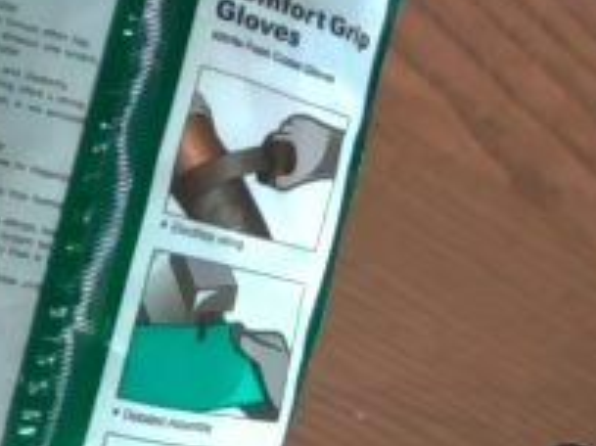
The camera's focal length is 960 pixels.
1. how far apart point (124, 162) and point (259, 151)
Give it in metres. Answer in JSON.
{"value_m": 0.038}
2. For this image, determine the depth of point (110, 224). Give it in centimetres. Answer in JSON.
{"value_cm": 23.4}
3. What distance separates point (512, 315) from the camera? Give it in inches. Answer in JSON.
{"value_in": 12.6}
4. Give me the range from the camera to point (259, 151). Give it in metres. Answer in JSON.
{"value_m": 0.253}
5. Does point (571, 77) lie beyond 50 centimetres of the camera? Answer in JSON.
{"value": false}
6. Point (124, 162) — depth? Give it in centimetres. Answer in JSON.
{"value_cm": 23.5}
